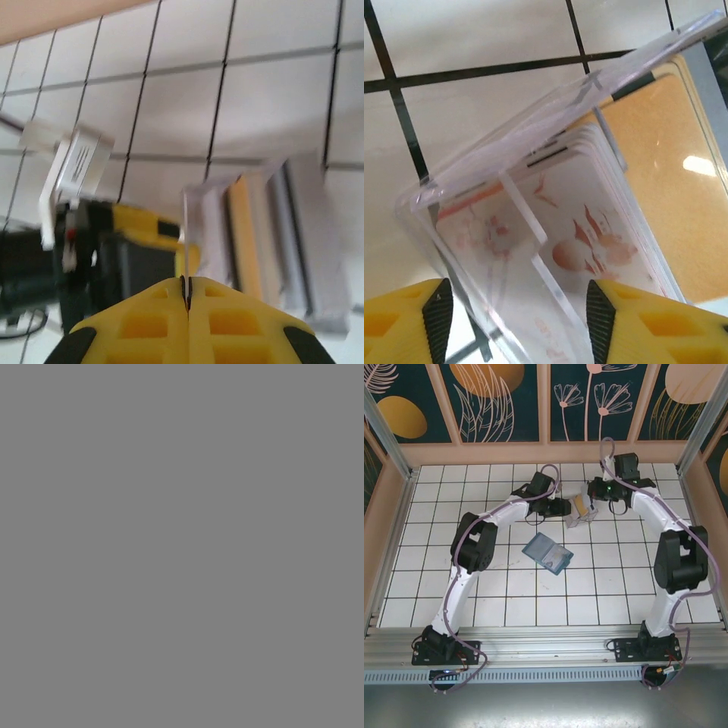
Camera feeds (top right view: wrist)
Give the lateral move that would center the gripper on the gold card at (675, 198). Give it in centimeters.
right by 5.2
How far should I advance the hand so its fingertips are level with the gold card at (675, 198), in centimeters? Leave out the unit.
1.8
